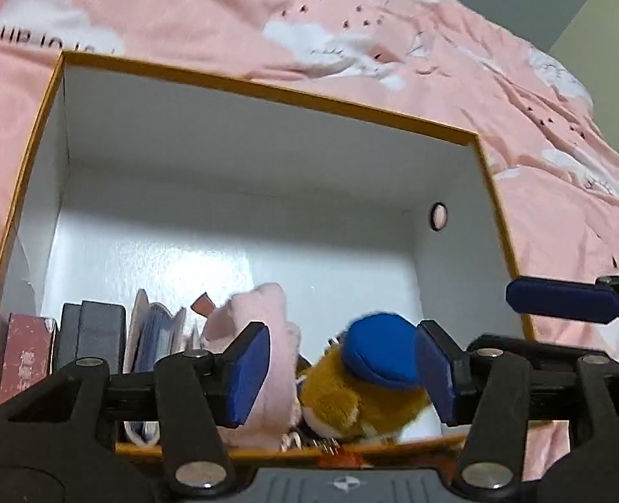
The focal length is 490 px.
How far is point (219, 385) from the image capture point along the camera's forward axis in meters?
0.103

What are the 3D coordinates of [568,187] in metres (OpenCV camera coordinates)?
(0.377, -0.090, 0.637)

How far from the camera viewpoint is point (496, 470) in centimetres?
6.2

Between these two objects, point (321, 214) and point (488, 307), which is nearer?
point (488, 307)

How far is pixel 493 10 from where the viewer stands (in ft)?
7.125

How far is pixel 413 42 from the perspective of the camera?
82.5 centimetres

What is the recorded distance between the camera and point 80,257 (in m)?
0.313

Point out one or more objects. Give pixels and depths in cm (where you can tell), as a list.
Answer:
- orange-rimmed box [272, 93]: 29.9 cm
- black case [92, 327]: 22.3 cm
- pink pouch [265, 310]
- red booklet [24, 359]: 19.1 cm
- card wallet [158, 323]: 21.8 cm
- blue cap [379, 356]: 22.5 cm

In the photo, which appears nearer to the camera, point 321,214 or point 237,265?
point 237,265

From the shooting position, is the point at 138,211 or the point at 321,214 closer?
the point at 138,211

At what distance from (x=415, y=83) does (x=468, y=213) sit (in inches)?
17.16

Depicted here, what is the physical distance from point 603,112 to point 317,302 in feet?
7.840

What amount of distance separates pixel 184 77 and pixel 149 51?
0.701ft

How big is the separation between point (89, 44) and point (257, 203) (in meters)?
0.238

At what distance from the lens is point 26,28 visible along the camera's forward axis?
0.371m

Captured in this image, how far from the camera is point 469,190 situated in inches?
13.73

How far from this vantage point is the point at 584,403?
0.076m

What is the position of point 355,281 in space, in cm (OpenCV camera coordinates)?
(3.6, 2.4, 38.6)
